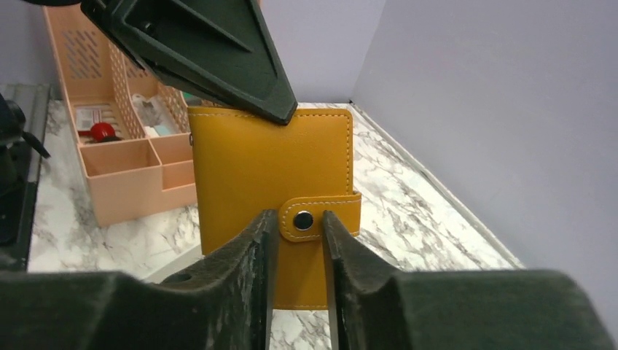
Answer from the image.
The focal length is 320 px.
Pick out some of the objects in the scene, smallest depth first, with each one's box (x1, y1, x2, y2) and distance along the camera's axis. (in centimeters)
- pink plastic basket: [44, 5, 197, 226], 39.4 cm
- red round object: [90, 122, 115, 142], 50.5 cm

